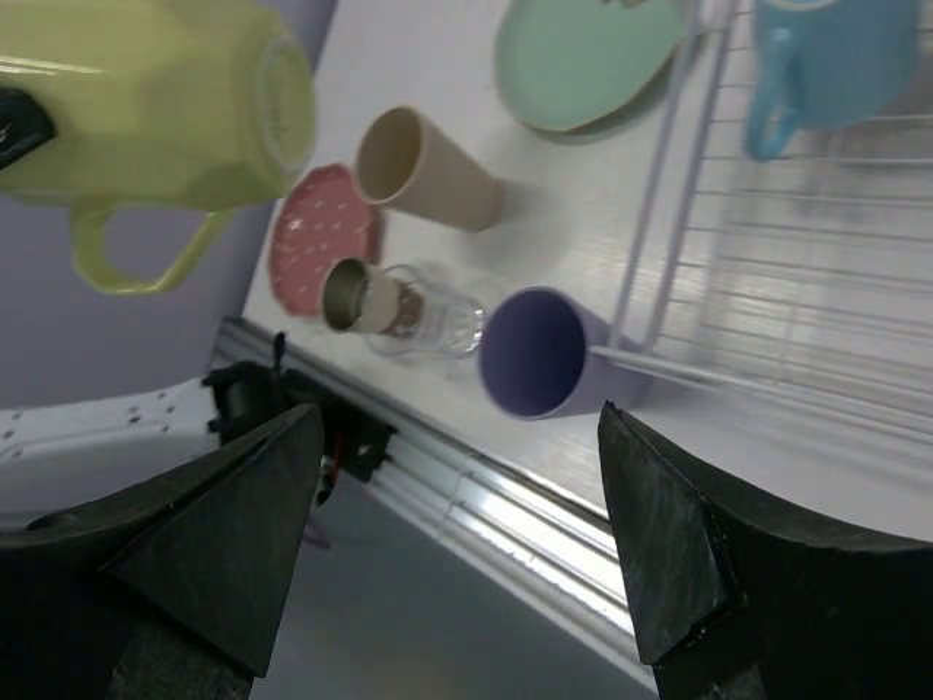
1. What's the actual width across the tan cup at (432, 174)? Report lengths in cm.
7.2
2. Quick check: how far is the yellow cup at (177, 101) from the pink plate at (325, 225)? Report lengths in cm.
55.6
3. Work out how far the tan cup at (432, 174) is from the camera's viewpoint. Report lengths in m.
0.472
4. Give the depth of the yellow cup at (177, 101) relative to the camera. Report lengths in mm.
180
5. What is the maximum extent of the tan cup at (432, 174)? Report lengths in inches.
5.4
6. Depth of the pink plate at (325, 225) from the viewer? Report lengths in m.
0.723
